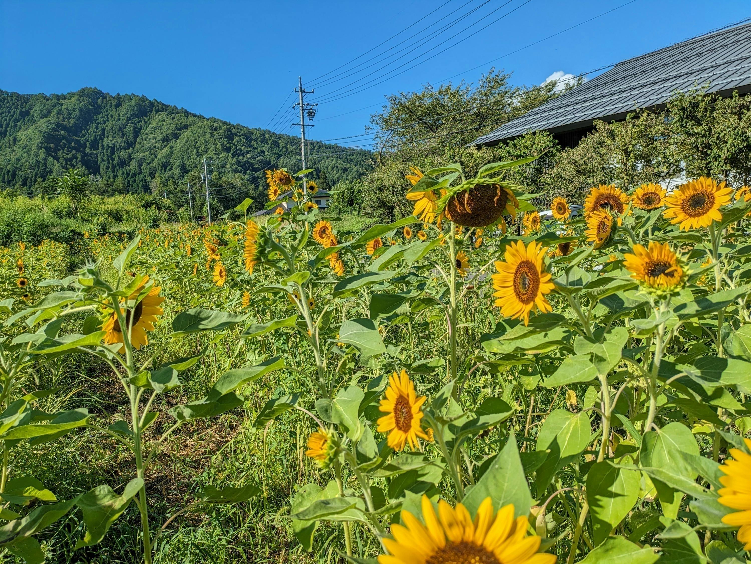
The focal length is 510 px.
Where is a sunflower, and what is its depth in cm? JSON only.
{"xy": [522, 281], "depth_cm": 107.4}
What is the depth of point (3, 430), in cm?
102.6
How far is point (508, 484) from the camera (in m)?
0.660
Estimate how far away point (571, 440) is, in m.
0.957
